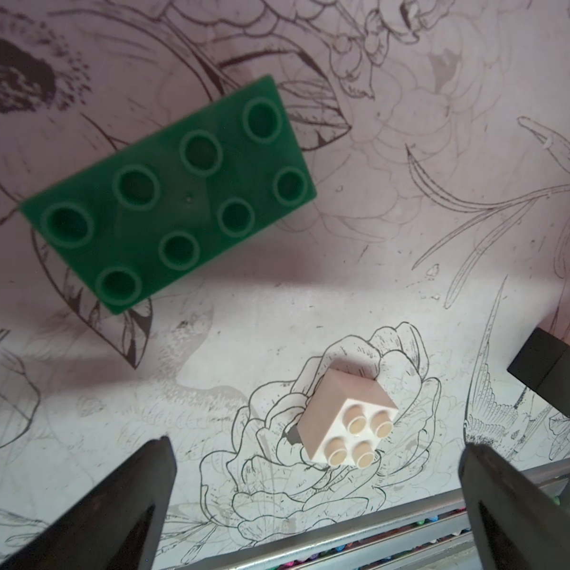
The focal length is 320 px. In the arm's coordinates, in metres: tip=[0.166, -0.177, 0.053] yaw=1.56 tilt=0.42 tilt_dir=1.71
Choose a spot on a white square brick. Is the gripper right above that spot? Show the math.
White square brick: pixel (344, 420)
Where the gripper would land: (277, 367)
Error right in the image ≈ 0.021 m
Error up in the image ≈ -0.017 m
Image right, in the arm's axes = (cos(yaw), sin(yaw)) = (cos(1.56), sin(1.56)) = (0.011, 1.000)
Image up, in the arm's axes = (-sin(yaw), cos(yaw)) = (-1.000, 0.011)
Move = error right · image right + error up · image up = 0.021 · (0.011, 1.000) + (-0.017) · (-1.000, 0.011) = (0.017, 0.021) m
New position = tip + move = (0.166, -0.177) + (0.017, 0.021) = (0.183, -0.156) m
Distance to move = √(0.017² + 0.021²) = 0.027 m
Lined up (within 0.02 m)? 0.027 ≥ 0.02, so no
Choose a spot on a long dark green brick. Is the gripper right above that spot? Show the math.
Long dark green brick: pixel (169, 195)
Where the gripper would land: (277, 367)
Error right in the image ≈ -0.029 m
Error up in the image ≈ 0.072 m
Image right, in the arm's axes = (cos(yaw), sin(yaw)) = (cos(1.56), sin(1.56)) = (0.011, 1.000)
Image up, in the arm's axes = (-sin(yaw), cos(yaw)) = (-1.000, 0.011)
Move = error right · image right + error up · image up = -0.029 · (0.011, 1.000) + 0.072 · (-1.000, 0.011) = (-0.072, -0.028) m
New position = tip + move = (0.166, -0.177) + (-0.072, -0.028) = (0.094, -0.205) m
Distance to move = √((-0.072)² + (-0.028)²) = 0.077 m
Lined up (within 0.02 m)? 0.077 ≥ 0.02, so no
